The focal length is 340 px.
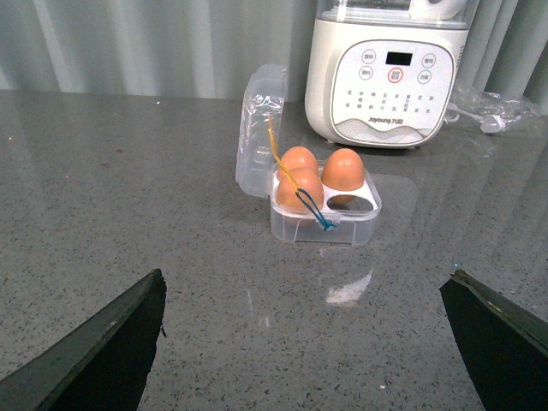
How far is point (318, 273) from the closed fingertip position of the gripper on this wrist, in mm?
181

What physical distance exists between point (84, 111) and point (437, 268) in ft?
2.047

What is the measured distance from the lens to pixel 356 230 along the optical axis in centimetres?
30.2

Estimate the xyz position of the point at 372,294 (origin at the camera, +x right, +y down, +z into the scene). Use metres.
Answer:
(0.076, 0.064, 0.262)

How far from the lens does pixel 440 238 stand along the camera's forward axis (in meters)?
0.330

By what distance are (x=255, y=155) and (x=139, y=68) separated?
555 millimetres

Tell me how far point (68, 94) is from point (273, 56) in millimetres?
428

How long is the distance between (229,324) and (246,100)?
160mm

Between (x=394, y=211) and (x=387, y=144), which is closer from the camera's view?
(x=394, y=211)

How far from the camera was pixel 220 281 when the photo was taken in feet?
0.872

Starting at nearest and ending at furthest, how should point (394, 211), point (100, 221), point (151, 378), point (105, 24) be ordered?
point (151, 378) → point (100, 221) → point (394, 211) → point (105, 24)

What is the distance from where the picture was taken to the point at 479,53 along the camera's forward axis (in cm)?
64.4

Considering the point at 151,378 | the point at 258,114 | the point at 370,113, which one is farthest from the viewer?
the point at 370,113

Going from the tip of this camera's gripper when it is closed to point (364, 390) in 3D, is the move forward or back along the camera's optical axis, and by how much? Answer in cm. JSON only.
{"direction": "forward", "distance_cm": 9.6}

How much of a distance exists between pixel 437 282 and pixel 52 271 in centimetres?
30.8

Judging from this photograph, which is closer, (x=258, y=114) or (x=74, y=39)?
(x=258, y=114)

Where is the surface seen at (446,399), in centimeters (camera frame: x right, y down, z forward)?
(10.0, 10.9, 19.5)

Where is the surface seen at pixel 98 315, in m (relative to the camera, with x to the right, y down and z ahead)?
(-0.040, 0.024, 0.078)

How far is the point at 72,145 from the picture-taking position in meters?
0.479

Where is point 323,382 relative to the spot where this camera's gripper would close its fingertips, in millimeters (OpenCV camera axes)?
(20, 80, 99)

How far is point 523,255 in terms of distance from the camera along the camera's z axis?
0.312 meters

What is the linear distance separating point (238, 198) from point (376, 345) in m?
0.210

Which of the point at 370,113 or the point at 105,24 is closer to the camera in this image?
the point at 370,113

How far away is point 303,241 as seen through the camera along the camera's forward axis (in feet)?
1.023

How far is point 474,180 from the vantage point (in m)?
0.443

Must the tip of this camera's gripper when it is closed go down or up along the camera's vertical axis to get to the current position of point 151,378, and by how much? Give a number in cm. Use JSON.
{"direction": "down", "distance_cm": 7.6}

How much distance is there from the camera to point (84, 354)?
66 mm
